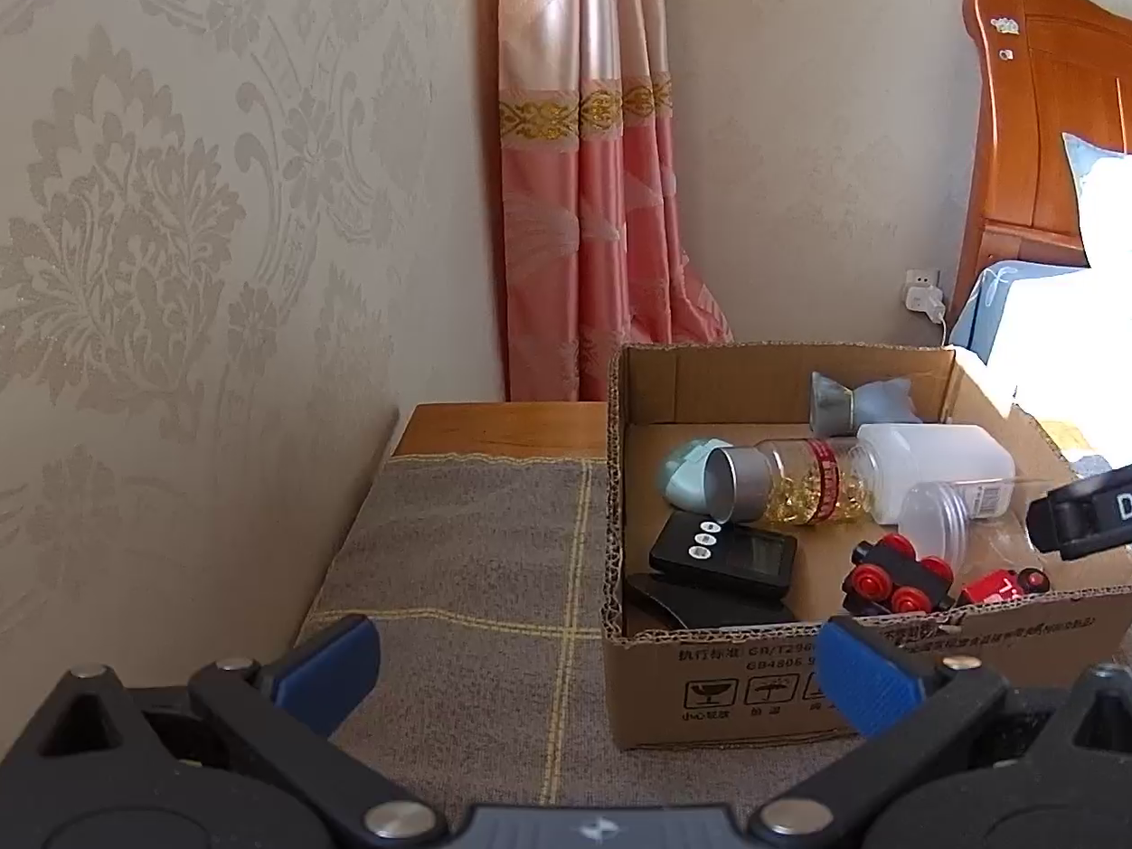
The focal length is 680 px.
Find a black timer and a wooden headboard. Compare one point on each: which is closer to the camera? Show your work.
Black timer: at (708, 554), depth ~ 31.9 cm
Wooden headboard: at (1065, 64), depth ~ 97.7 cm
Depths: 31.9 < 97.7
Answer: black timer
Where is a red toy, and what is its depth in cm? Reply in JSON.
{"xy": [889, 579], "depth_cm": 27.0}
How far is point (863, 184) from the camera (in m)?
1.301
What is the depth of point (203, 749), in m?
0.079
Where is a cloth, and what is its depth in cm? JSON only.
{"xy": [477, 562], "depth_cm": 36.3}
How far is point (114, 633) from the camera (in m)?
0.189
